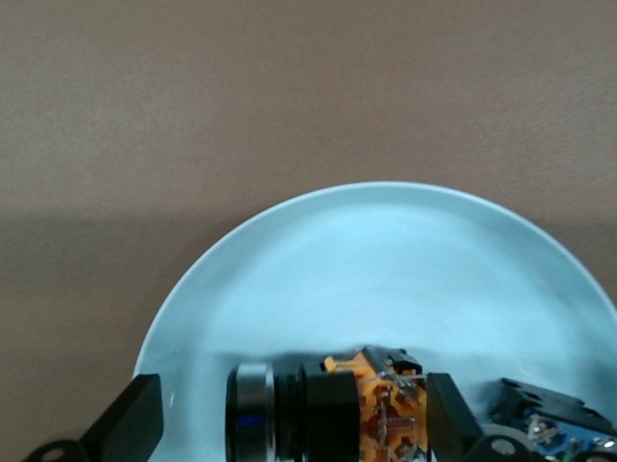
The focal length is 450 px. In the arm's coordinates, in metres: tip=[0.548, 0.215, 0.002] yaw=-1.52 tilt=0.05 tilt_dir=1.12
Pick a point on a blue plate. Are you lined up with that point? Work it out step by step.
Blue plate: at (413, 265)
Going straight down, the gripper lands at: (296, 381)
Offset right in the image ≈ 0.045 m
Offset up in the image ≈ 0.040 m
Image right, in the arm's axes = (cos(yaw), sin(yaw)) = (cos(-1.52), sin(-1.52)) = (0.051, -0.999)
Image up, in the arm's axes = (-sin(yaw), cos(yaw)) = (0.999, 0.051)
Move = offset right × image right + offset up × image up = 0.045 × (0.051, -0.999) + 0.040 × (0.999, 0.051) = (0.042, -0.043) m
New position = tip + move = (0.548, 0.215) + (0.042, -0.043) = (0.590, 0.172) m
Length of the move = √(0.042² + (-0.043)²) = 0.060 m
Lined up (within 0.02 m)? 0.060 ≥ 0.02, so no
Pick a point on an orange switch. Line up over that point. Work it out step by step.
Orange switch: at (396, 418)
Going straight down, the gripper lands at: (296, 381)
Offset right in the image ≈ 0.034 m
Offset up in the image ≈ -0.002 m
Image right, in the arm's axes = (cos(yaw), sin(yaw)) = (cos(-1.52), sin(-1.52)) = (0.051, -0.999)
Image up, in the arm's axes = (-sin(yaw), cos(yaw)) = (0.999, 0.051)
Move = offset right × image right + offset up × image up = 0.034 × (0.051, -0.999) + (-0.002) × (0.999, 0.051) = (0.000, -0.034) m
New position = tip + move = (0.548, 0.215) + (0.000, -0.034) = (0.548, 0.181) m
Length of the move = √(0.000² + (-0.034)²) = 0.034 m
Lined up already (within 0.02 m)? 0.034 ≥ 0.02, so no
